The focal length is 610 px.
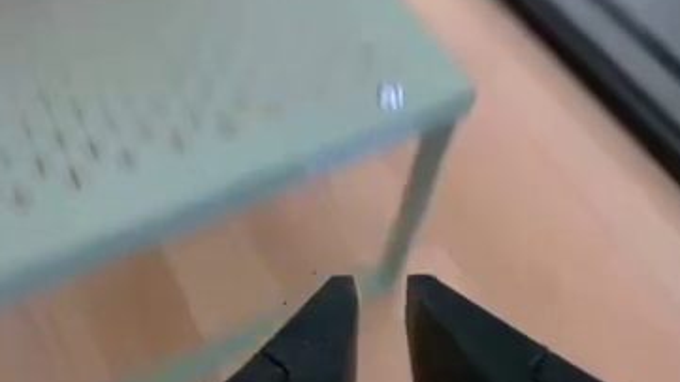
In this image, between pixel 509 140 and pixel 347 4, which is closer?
pixel 347 4

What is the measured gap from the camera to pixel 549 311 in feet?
1.08

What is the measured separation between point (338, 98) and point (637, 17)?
6.164 feet

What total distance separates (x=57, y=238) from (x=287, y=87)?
0.09 m

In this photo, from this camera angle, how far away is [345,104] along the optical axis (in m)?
0.20

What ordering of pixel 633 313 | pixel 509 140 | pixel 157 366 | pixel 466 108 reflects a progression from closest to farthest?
1. pixel 466 108
2. pixel 157 366
3. pixel 633 313
4. pixel 509 140

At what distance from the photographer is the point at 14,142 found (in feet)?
0.58

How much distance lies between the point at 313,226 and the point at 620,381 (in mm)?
181

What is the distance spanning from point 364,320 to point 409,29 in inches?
6.37

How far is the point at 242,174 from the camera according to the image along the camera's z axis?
0.18 m

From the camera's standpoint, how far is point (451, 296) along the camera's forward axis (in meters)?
0.10

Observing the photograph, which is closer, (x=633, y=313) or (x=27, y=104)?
(x=27, y=104)

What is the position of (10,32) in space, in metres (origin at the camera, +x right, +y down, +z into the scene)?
(-0.113, -0.054, 0.201)

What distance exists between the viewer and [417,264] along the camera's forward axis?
339 millimetres

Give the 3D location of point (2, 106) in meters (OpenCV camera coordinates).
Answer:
(-0.106, -0.027, 0.185)

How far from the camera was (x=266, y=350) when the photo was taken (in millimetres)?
73

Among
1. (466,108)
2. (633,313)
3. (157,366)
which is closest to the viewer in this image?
(466,108)

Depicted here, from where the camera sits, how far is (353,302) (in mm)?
90

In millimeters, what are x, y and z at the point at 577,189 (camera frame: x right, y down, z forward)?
(146, -1, 376)

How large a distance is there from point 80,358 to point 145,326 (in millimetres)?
35

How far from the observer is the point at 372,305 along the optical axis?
1.060 feet

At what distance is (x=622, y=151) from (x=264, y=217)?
0.24 m
